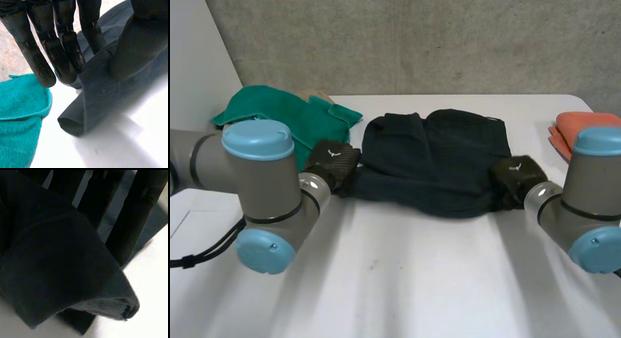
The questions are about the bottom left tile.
What's the range from the camera to the spot at (74, 325)? Report lengths in metres. Answer in a sentence. From where the picture was taken, the spot at (74, 325) is about 0.172 meters away.
How far is the spot at (154, 331) from the spot at (84, 318)? Report lengths in metres. Reply in plain English. Straight-line distance, the spot at (154, 331) to the spot at (84, 318): 0.083 meters.
From where this photo was taken, how far away is the spot at (154, 331)? Report lengths in metres. Answer in a sentence. From the look of it, the spot at (154, 331) is 0.229 meters from the camera.
How much distance separates the camera from the spot at (2, 308)? Report lengths in metres. Tell me briefly. The camera depth at the spot at (2, 308) is 0.143 meters.
Quick check: how far is the spot at (74, 325) from the spot at (2, 308)? Report lengths in metres. Answer in a sentence. Measured in 3D, the distance from the spot at (74, 325) to the spot at (2, 308) is 0.056 meters.
how far away is the spot at (40, 325) from the spot at (136, 258)
Report lengths in metres. Answer in a sentence. Between the spot at (136, 258) and the spot at (40, 325), the distance is 0.204 meters.
I'd like the distance from the camera to the spot at (40, 325). Report lengths in metres. Tell me briefly. The depth of the spot at (40, 325) is 0.153 meters.
